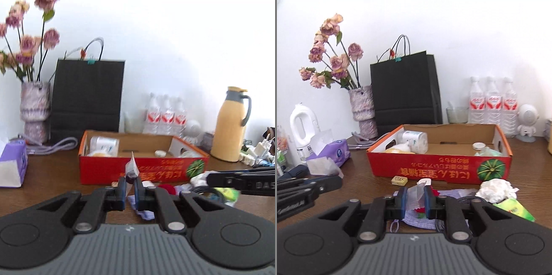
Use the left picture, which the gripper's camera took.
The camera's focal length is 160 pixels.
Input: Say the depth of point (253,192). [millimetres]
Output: 167
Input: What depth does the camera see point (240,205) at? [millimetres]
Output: 286
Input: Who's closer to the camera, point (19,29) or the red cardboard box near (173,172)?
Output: red cardboard box near (173,172)
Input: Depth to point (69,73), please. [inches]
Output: 19.0
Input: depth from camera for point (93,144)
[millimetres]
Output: 441
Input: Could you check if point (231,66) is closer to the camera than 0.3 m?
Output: No
